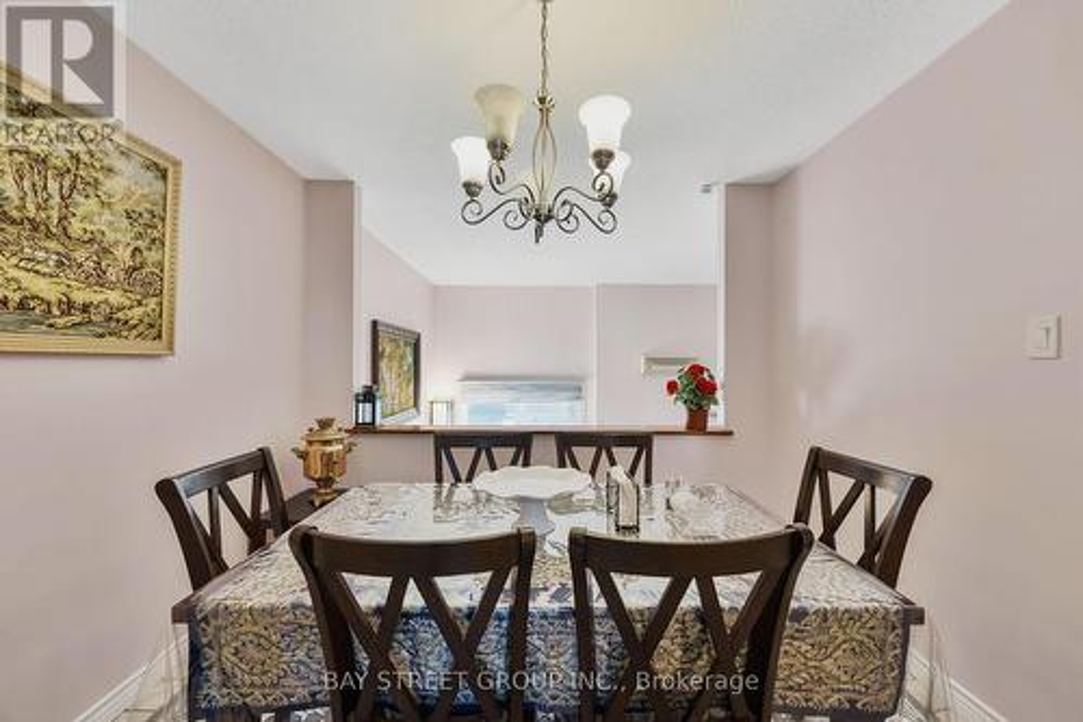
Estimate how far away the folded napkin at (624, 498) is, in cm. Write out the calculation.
Edge pixels: (620, 466), (629, 530)
Real span ~ 18.9 cm
Apparent span = sqrt((629 - 620)**2 + (530 - 466)**2) = 65 px
Focal length ~ 530 px
Depth = focal length * real span / apparent span = 530 * 18.9 / 65 = 154.1 cm
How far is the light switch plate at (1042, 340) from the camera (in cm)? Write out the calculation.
Edge pixels: (1045, 315), (1045, 359)
Real span ~ 12.4 cm
Apparent span = 359 - 315 = 44 px
Depth = focal length * real span / apparent span = 530 * 12.4 / 44 = 149.4 cm
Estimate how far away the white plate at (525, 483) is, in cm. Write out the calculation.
Edge pixels: (471, 483), (591, 483)
Real span ~ 37.5 cm
Apparent span = 591 - 471 = 120 px
Depth = focal length * real span / apparent span = 530 * 37.5 / 120 = 165.6 cm
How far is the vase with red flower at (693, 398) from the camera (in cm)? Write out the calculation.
Edge pixels: (692, 362), (692, 432)
Real span ~ 36.6 cm
Apparent span = 432 - 362 = 70 px
Depth = focal length * real span / apparent span = 530 * 36.6 / 70 = 277.1 cm
